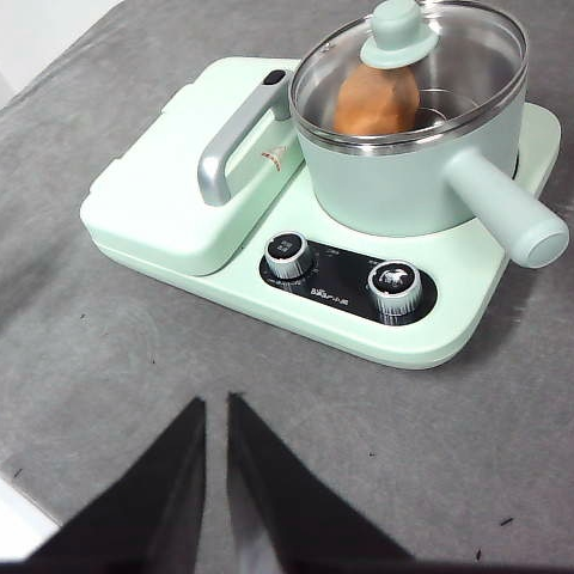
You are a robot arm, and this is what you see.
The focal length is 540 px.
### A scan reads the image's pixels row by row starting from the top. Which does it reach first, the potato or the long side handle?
The potato.

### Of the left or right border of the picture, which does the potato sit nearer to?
Right.

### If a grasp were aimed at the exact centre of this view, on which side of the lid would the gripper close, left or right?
Left.

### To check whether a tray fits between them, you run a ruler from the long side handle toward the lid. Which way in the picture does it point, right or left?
Left.

